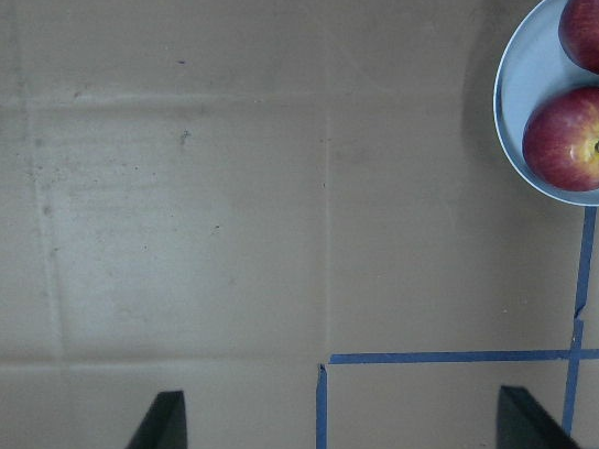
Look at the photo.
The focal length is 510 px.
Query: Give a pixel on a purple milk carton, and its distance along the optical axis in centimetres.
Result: no purple milk carton in this image
Query: How far away from the viewer does the pale grey-blue plate sit?
Result: roughly 41.2 cm
Query: How far is the spot at pixel (x=371, y=314) from the spot at pixel (x=186, y=28)?
Result: roughly 29.3 cm
